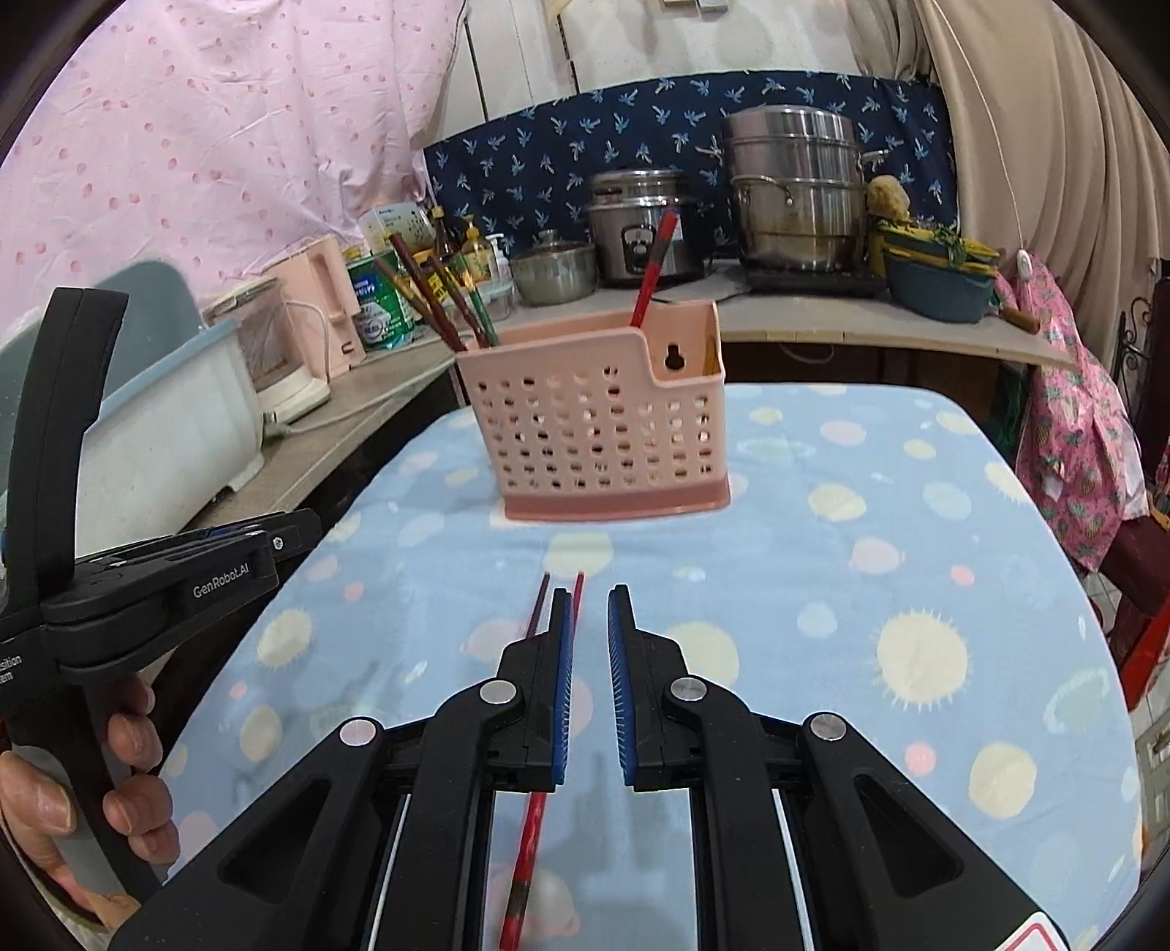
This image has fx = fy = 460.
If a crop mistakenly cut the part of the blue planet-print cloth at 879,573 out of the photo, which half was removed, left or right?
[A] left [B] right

B

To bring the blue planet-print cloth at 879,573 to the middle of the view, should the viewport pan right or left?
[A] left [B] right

B

